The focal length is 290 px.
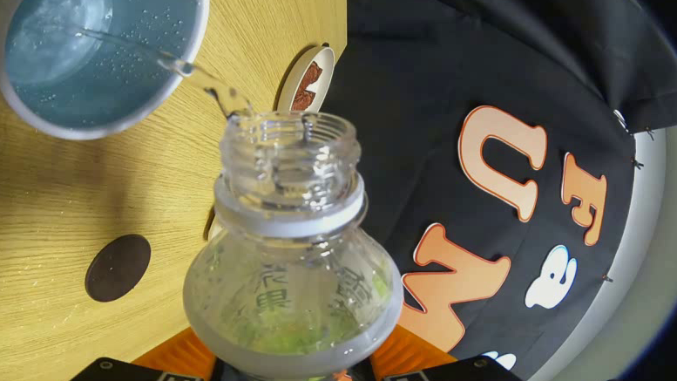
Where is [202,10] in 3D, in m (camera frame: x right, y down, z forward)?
(-0.043, -0.071, 0.070)

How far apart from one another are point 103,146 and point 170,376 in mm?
170

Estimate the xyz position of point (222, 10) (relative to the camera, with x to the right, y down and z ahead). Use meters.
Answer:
(-0.092, -0.179, 0.184)

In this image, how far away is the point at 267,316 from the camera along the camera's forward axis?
7.1 centimetres

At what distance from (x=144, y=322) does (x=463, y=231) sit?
676mm

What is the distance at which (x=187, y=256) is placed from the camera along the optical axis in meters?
0.368

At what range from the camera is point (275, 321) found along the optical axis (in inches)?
2.79

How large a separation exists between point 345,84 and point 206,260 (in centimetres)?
70.6

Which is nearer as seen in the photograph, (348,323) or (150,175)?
(348,323)

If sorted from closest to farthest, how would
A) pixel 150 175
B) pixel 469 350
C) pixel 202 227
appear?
pixel 150 175, pixel 202 227, pixel 469 350

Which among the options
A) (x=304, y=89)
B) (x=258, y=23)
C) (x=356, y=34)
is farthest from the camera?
(x=356, y=34)

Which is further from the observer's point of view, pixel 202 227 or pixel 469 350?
pixel 469 350

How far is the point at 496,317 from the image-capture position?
59.8cm

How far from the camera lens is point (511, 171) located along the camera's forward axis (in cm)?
65.5

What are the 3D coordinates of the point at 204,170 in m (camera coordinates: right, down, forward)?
(-0.155, -0.027, 0.305)

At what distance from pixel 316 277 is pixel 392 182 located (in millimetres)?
588

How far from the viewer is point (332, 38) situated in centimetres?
55.3

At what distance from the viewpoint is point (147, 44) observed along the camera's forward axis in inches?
3.09

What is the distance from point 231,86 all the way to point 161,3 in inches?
9.07

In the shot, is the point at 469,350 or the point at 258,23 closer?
the point at 258,23

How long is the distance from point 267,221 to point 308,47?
475 millimetres

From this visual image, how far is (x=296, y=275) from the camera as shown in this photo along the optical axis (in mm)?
73

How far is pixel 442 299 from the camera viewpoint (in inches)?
23.42
